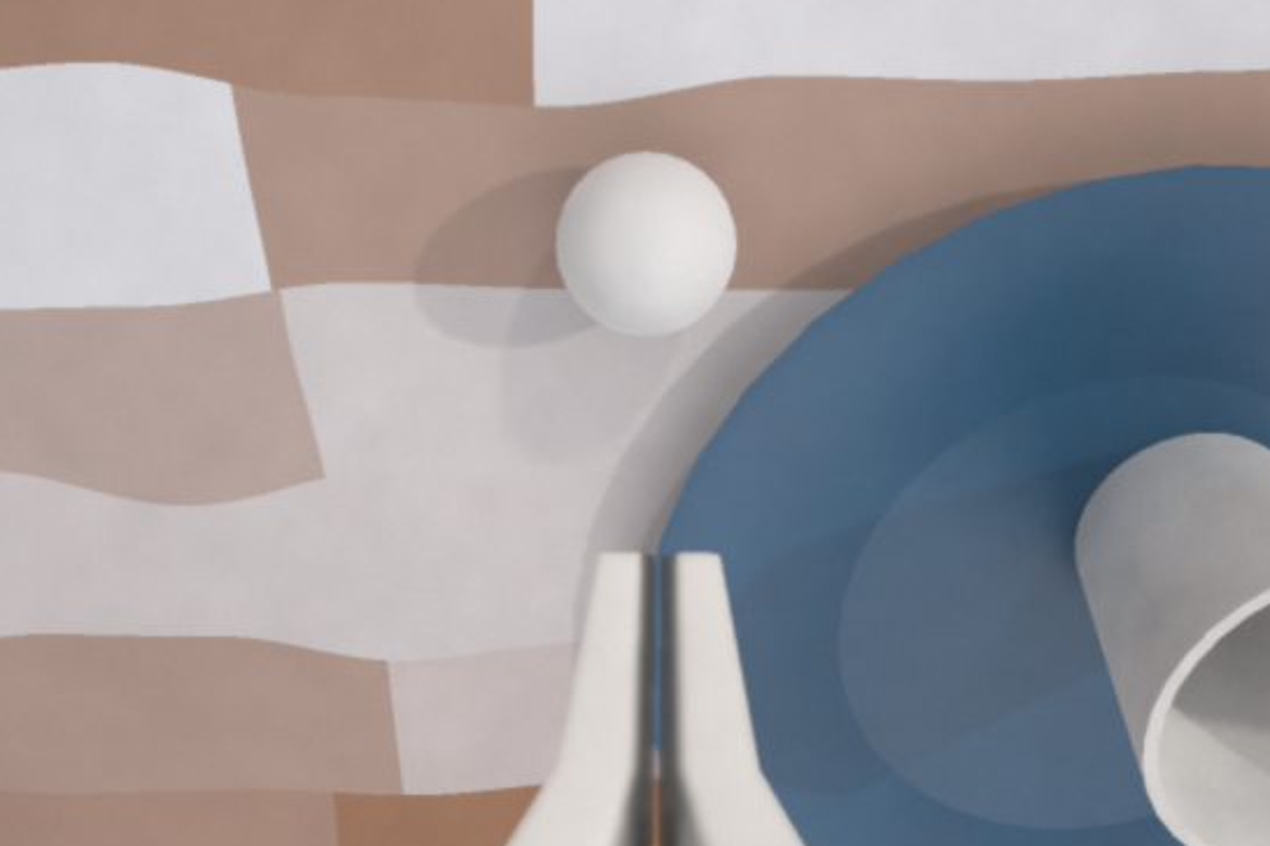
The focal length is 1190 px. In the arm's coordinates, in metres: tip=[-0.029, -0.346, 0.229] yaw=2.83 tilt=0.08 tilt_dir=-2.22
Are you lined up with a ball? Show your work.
Ball: pixel (646, 243)
Spot straight below the gripper: (645, 251)
Offset right in the picture ≈ 0.000 m
Offset up in the picture ≈ 0.002 m
Picture right, in the arm's axes = (cos(yaw), sin(yaw)) = (cos(2.83), sin(2.83)) = (-0.952, 0.307)
Picture up, in the arm's axes = (-sin(yaw), cos(yaw)) = (-0.307, -0.952)
Move = offset right × picture right + offset up × picture up = 0.000 × (-0.952, 0.307) + 0.002 × (-0.307, -0.952) = (-0.001, -0.002) m
Goal = tip + move = (-0.029, -0.346) + (-0.001, -0.002) = (-0.030, -0.348) m
Distance to move = √((-0.001)² + (-0.002)²) = 0.002 m
Lined up (within 0.02 m)? 0.002 < 0.02, so yes
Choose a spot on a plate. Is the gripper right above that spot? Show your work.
Plate: pixel (963, 569)
Spot straight below the gripper: (645, 251)
Offset right in the picture ≈ 0.087 m
Offset up in the picture ≈ -0.098 m
Picture right, in the arm's axes = (cos(yaw), sin(yaw)) = (cos(2.83), sin(2.83)) = (-0.952, 0.307)
Picture up, in the arm's axes = (-sin(yaw), cos(yaw)) = (-0.307, -0.952)
Move = offset right × picture right + offset up × picture up = 0.087 × (-0.952, 0.307) + (-0.098) × (-0.307, -0.952) = (-0.053, 0.120) m
Goal = tip + move = (-0.029, -0.346) + (-0.053, 0.120) = (-0.082, -0.226) m
Distance to move = √((-0.053)² + 0.120²) = 0.131 m
Lined up (within 0.02 m)? 0.131 ≥ 0.02, so no
